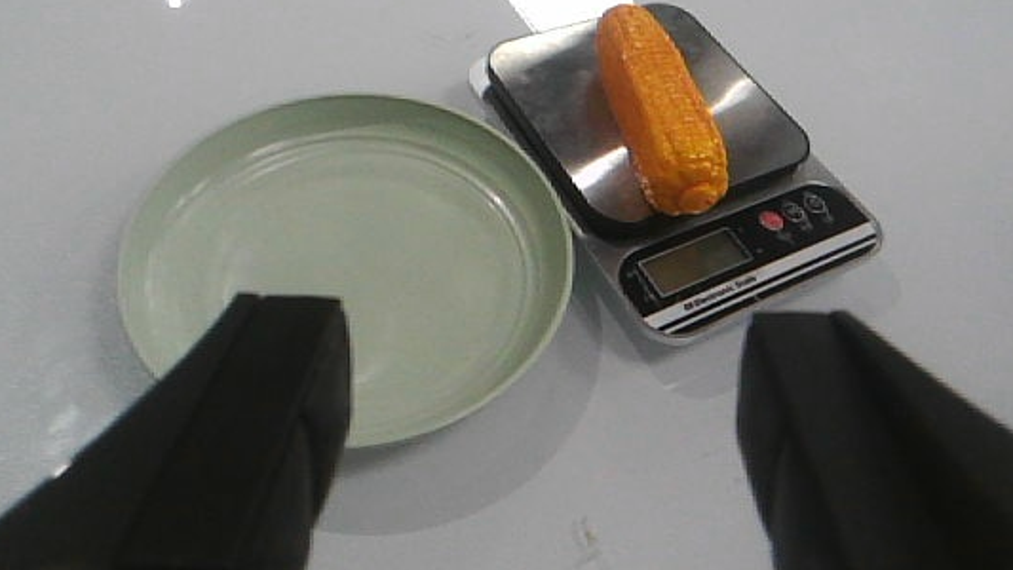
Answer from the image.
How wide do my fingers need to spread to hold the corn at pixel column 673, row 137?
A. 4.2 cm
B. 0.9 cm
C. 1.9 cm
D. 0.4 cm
A.
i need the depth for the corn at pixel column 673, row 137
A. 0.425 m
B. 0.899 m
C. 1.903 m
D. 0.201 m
A.
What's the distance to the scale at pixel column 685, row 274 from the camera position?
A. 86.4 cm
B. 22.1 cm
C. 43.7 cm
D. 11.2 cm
C.
